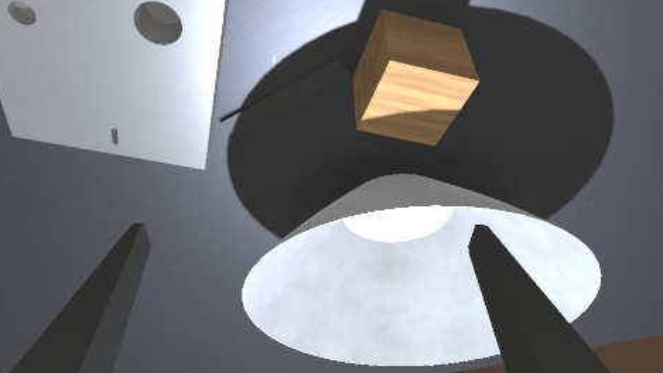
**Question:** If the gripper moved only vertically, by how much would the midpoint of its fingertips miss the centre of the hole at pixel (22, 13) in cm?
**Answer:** Approx. 15.9 cm

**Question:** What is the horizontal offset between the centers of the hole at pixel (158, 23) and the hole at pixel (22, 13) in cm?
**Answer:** Approx. 7.4 cm

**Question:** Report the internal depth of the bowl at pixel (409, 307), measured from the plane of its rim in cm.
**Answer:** Approx. 9.1 cm

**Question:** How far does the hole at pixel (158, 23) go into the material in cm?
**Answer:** Approx. 2.2 cm

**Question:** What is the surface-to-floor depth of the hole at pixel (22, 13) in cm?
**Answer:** Approx. 0.8 cm

